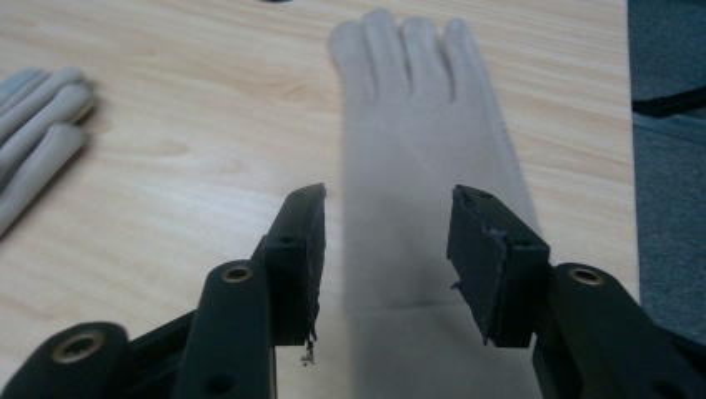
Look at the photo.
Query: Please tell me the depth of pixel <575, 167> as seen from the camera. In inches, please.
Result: 7.4 in
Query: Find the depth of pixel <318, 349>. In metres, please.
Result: 0.141 m
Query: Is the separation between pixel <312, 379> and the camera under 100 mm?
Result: no
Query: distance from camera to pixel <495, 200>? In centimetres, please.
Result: 8.9 cm
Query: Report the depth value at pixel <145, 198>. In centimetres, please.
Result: 17.8 cm
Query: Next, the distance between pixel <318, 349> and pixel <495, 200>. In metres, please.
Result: 0.092 m
